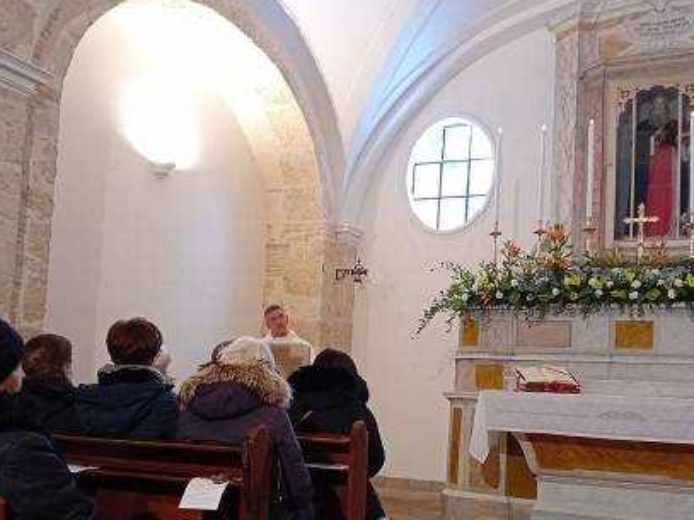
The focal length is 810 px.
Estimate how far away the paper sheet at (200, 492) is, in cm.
290.4
